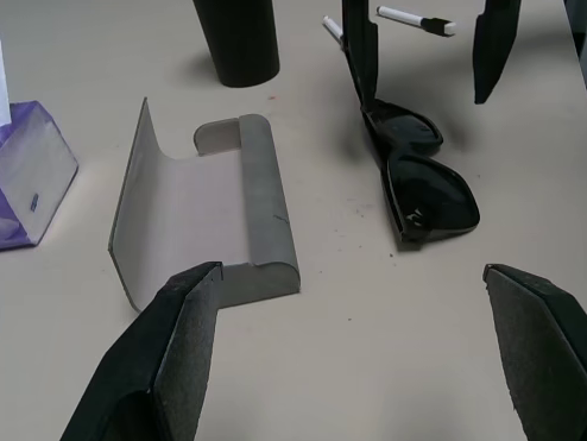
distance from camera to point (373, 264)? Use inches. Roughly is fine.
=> 10 in from the camera.
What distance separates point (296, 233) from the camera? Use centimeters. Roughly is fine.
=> 27 cm, roughly.
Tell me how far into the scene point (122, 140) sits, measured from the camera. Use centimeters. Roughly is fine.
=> Close to 39 cm.
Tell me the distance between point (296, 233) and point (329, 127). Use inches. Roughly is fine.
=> Best guess: 5 in.
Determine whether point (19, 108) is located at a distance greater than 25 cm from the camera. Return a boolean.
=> True
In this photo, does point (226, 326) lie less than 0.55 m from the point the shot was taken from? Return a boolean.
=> True
